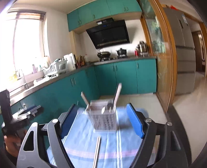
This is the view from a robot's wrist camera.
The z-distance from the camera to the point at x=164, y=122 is 0.72 m.
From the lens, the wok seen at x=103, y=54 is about 1.61 m away.
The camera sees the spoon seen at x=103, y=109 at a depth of 0.36 m.
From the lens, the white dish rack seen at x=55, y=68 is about 0.86 m away.
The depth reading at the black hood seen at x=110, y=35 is 1.57 m.
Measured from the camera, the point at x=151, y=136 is 0.05 m away.
